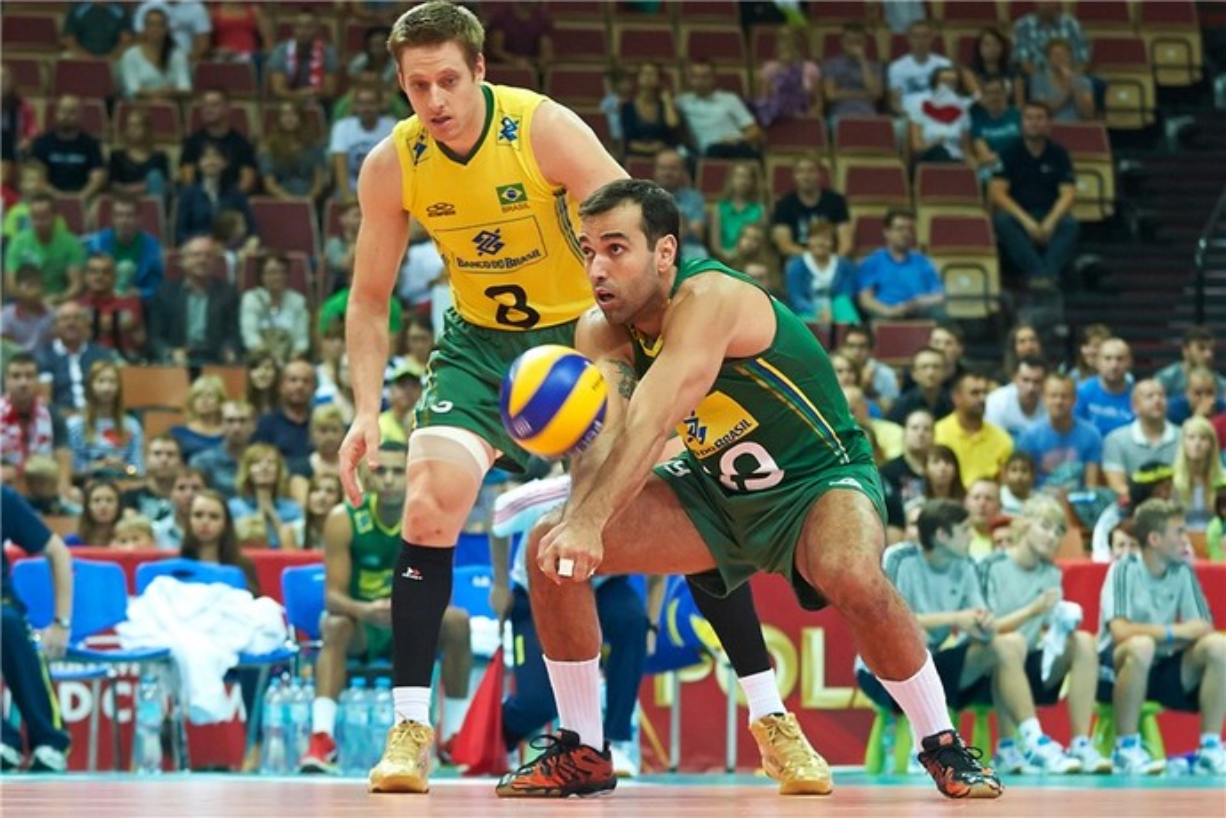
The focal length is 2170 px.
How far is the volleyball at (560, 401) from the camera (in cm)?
545.3
